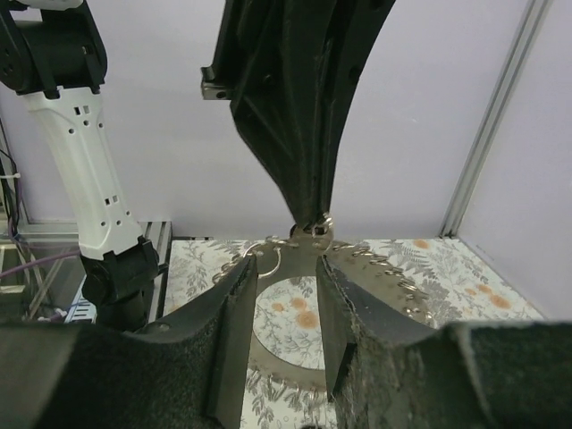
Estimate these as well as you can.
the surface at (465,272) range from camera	77 cm
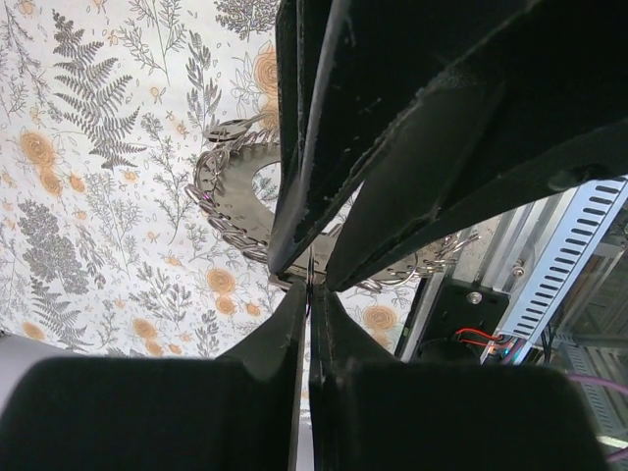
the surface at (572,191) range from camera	33 cm
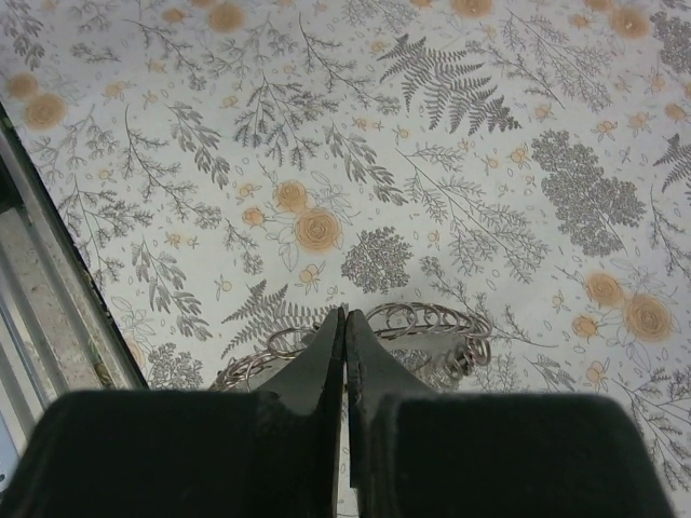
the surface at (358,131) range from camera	40 cm
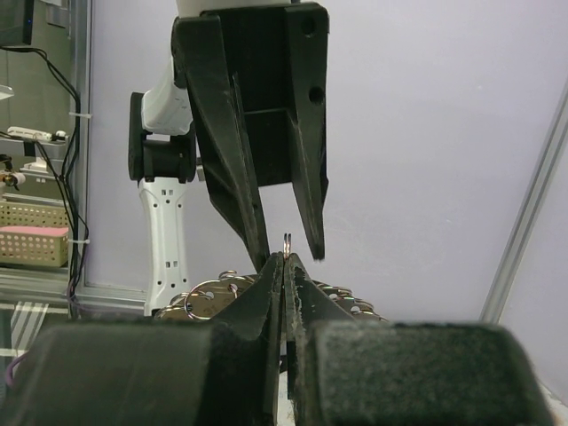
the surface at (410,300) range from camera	89 cm
